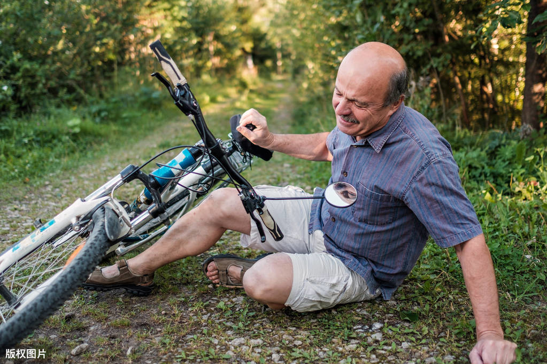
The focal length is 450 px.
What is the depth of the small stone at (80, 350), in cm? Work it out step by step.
Endpoints: (70, 354), (88, 344)
True size ≈ 9.7 cm
Size in the image = √((88 − 70)² + (354 − 344)²) = 21 px
Depth = focal length × true size ÷ size in the image = 450 × 9.7 ÷ 21 = 207.9 cm
